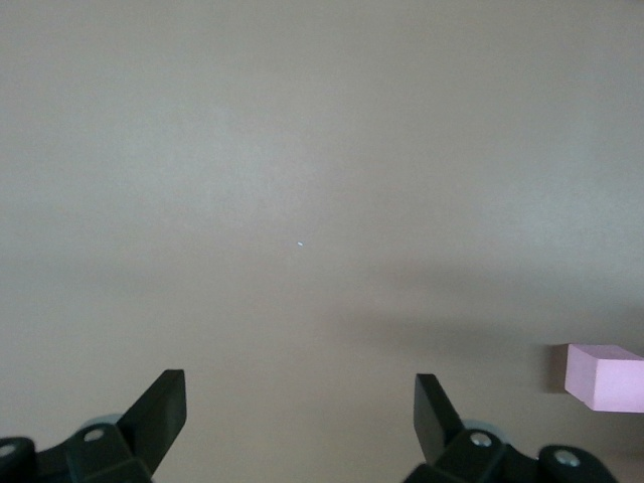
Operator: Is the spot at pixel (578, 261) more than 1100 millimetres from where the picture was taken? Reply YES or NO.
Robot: NO
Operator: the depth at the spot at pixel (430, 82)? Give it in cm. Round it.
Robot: Maybe 50 centimetres.
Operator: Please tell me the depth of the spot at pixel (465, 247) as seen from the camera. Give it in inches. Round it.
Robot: About 20 inches from the camera.
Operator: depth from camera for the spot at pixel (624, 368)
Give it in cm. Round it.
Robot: Looks like 45 centimetres.
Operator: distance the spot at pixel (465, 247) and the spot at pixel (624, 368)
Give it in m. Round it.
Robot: About 0.23 metres apart.
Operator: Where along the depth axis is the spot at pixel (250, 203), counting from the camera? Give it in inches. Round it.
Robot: Maybe 20 inches.
